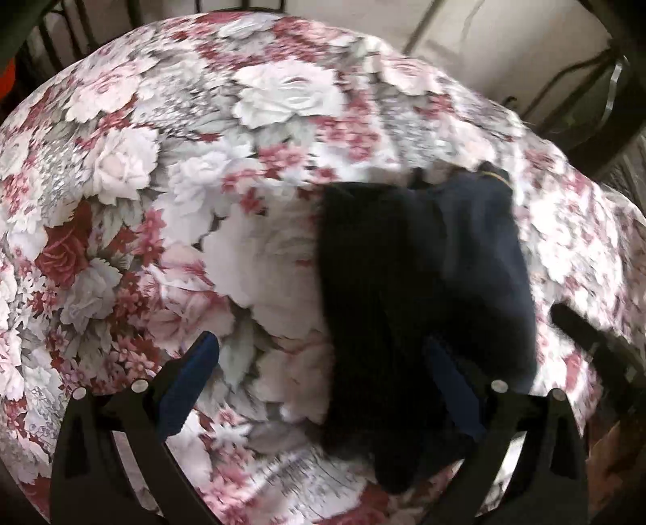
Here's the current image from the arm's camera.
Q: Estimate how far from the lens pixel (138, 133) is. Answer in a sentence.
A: The z-distance from the camera to pixel (138, 133) is 139 mm.
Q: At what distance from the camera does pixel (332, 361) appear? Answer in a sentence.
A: Along the camera's viewing axis, pixel (332, 361) is 156 mm out.
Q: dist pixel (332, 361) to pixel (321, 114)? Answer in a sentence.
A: distance from pixel (332, 361) to pixel (321, 114) is roughly 195 mm
